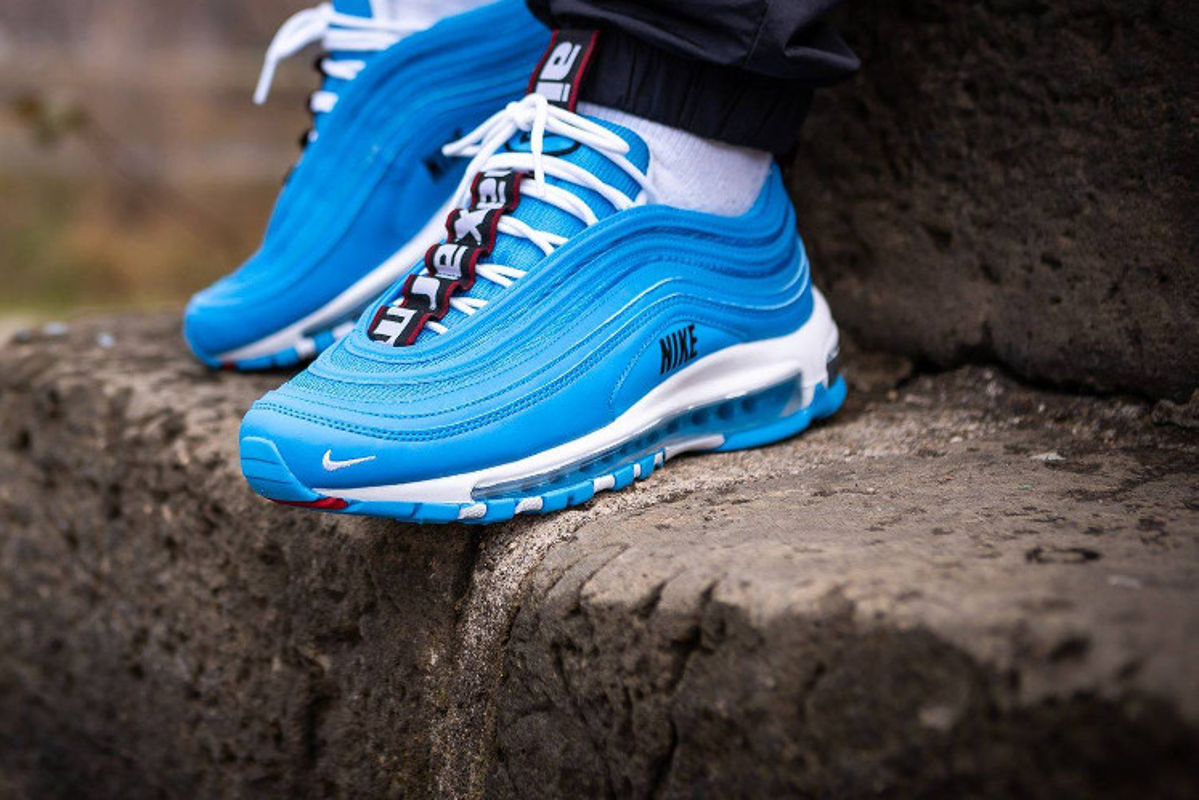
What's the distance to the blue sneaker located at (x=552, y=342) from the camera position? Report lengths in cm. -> 73.0 centimeters
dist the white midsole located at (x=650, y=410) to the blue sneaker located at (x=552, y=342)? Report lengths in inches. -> 2.2 inches
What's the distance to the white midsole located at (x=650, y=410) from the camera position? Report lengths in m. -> 0.751 meters
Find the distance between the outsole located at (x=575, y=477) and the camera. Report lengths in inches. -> 28.9 inches
